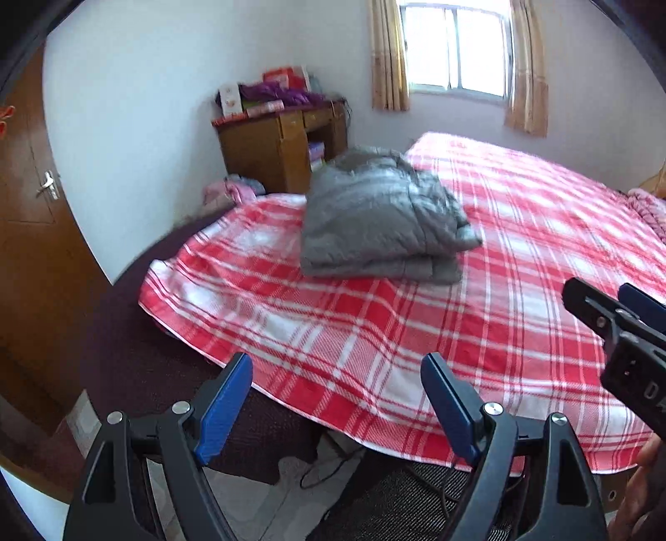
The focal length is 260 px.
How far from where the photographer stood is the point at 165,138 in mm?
1124

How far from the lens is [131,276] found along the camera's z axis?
0.406m

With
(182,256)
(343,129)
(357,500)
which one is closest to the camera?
(357,500)

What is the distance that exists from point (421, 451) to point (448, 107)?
8.001ft

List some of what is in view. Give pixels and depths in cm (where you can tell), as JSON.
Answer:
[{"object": "wooden door", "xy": [28, 234]}, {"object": "red plaid bed", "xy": [520, 291], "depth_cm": 31.0}, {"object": "grey puffer jacket", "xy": [383, 221], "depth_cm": 28.6}]

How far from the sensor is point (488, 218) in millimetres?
465

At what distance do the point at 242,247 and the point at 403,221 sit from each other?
283 mm

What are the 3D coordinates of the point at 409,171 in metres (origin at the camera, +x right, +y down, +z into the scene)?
(0.140, -0.217, 0.436)

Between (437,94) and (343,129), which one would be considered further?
(343,129)

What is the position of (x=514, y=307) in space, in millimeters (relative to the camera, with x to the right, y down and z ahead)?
(249, 30, 292)

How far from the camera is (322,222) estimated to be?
0.314m

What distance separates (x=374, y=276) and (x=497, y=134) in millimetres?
2292

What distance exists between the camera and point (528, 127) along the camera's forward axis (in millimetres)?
1324

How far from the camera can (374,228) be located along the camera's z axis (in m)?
0.287

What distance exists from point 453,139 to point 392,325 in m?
1.377

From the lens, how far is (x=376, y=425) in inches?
8.92

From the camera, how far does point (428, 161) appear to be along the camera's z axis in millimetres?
785

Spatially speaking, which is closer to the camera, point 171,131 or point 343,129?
point 171,131
